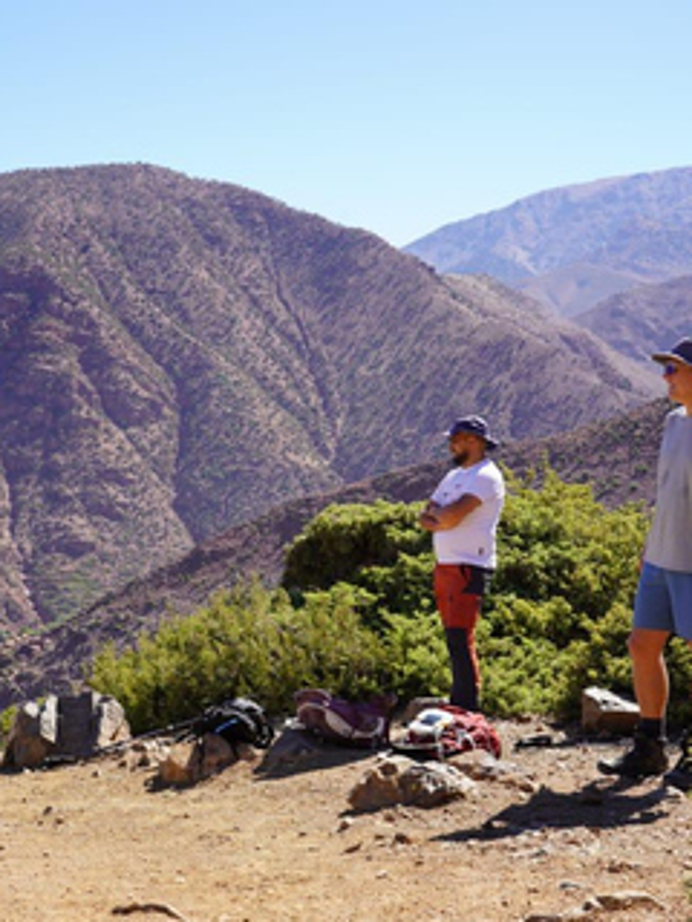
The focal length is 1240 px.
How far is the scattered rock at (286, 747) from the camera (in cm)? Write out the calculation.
Opposite edges: (302, 728), (268, 775)
True size ≈ 30.5 cm
Apparent size = sqrt((302 - 268)^2 + (775 - 728)^2) = 58 px
Depth = focal length * true size / apparent size = 1240 * 30.5 / 58 = 652.1 cm
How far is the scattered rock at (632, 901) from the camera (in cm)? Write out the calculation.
Opposite edges: (595, 902), (658, 899)
True size ≈ 17.7 cm
Apparent size = sqrt((658 - 595)^2 + (902 - 899)^2) = 63 px
Depth = focal length * true size / apparent size = 1240 * 17.7 / 63 = 348.4 cm
